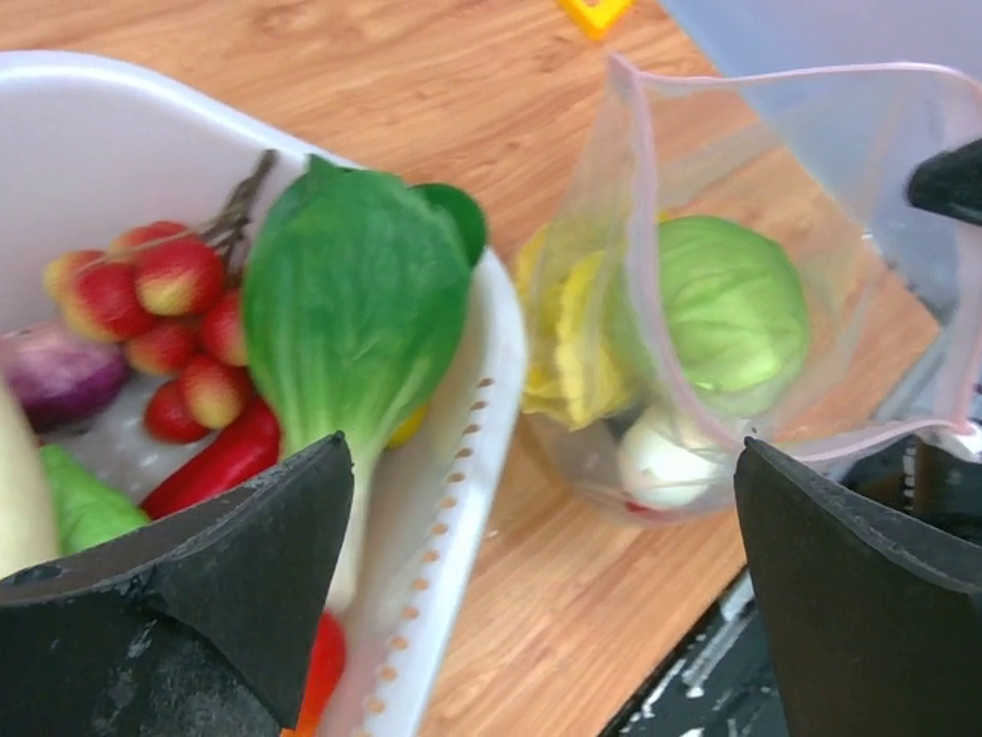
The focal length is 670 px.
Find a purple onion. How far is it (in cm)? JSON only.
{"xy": [66, 372], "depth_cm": 32.3}
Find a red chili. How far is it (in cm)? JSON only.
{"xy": [243, 452], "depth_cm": 35.1}
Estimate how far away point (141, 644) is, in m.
0.07
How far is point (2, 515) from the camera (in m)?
0.25
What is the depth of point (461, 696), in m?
0.39
